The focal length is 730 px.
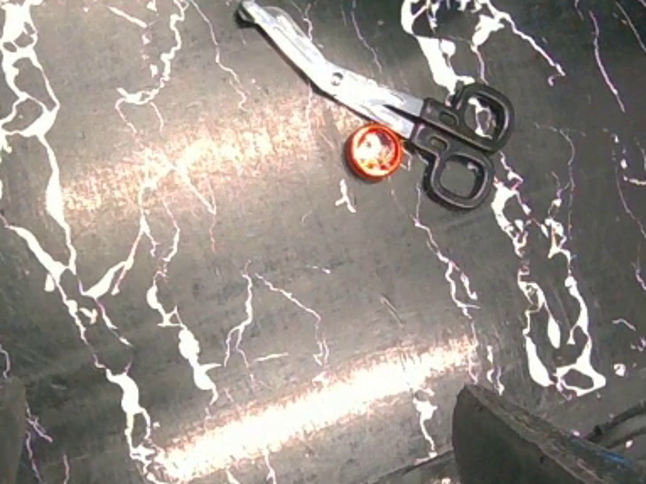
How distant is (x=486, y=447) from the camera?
13.0 cm

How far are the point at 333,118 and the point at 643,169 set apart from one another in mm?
171

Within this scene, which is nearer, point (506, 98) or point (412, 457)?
point (412, 457)

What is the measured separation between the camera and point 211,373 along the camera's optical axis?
0.32 metres

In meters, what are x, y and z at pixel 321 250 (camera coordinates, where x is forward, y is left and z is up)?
(0.344, 0.002, -0.004)

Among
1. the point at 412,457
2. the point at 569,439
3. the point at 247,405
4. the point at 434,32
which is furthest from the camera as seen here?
the point at 434,32

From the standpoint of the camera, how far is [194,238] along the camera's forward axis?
0.33m

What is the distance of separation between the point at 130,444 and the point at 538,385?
0.20 metres

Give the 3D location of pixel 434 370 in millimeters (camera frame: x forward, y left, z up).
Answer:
(355, -53, -62)

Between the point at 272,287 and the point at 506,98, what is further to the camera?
the point at 506,98

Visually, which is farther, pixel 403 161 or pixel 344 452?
pixel 403 161

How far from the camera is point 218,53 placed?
1.114 feet

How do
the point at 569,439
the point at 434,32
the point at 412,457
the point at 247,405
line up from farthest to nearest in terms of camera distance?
the point at 434,32, the point at 412,457, the point at 247,405, the point at 569,439

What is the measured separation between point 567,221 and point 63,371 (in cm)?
25.8

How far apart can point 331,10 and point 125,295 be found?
6.53 inches

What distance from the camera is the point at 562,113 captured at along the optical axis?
391 mm

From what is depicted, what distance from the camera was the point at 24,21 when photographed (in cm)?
31.4

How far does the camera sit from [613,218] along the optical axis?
0.39m

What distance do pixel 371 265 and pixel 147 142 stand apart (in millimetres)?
118

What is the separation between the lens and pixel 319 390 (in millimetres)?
337

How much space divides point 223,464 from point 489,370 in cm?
13.9

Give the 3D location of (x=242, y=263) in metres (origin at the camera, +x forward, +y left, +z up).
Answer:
(0.332, 0.037, -0.010)

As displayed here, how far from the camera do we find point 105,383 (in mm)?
308
